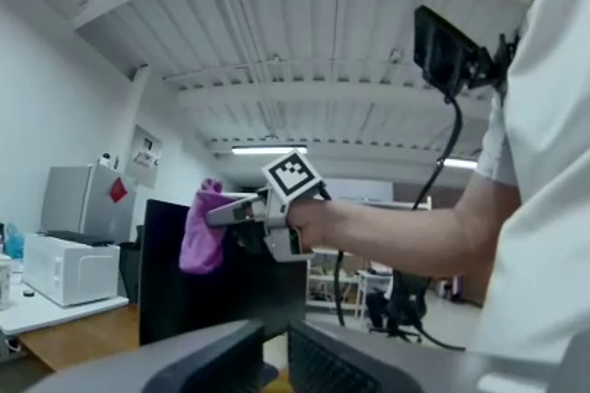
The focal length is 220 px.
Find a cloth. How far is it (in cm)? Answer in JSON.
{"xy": [200, 233], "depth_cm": 33.5}
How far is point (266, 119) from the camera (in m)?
2.889
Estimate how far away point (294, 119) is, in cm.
287.9
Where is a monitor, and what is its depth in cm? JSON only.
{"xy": [175, 279], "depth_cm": 37.6}
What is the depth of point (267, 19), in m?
1.397
